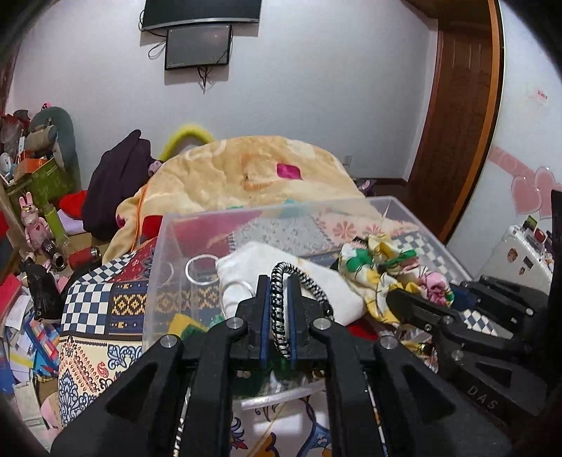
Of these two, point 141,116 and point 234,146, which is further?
point 141,116

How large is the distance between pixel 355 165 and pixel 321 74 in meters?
0.907

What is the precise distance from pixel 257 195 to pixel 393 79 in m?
1.809

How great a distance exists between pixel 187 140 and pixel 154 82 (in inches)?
19.22

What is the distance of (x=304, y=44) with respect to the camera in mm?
1079

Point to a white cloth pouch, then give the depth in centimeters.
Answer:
(266, 257), 17.2 centimeters

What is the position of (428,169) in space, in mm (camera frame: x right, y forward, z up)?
(1496, 1768, 583)

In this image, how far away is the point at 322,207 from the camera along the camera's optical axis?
22.2 centimetres

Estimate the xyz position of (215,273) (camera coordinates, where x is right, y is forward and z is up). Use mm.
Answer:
(-71, 224, -51)

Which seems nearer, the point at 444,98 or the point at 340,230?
the point at 340,230

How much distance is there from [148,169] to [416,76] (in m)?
2.327

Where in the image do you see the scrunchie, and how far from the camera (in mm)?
(382, 260), 144 mm

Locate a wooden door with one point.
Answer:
(460, 105)

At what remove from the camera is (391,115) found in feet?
5.347

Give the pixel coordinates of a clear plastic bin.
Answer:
[154, 267]

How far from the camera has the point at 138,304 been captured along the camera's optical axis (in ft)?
0.592

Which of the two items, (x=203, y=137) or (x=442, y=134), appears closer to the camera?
(x=203, y=137)

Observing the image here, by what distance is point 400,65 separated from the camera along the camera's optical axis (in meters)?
1.309

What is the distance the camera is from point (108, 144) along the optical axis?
104.8cm

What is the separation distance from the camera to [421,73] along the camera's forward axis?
4.573 feet

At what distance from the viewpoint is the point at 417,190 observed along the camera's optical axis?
1.979 meters
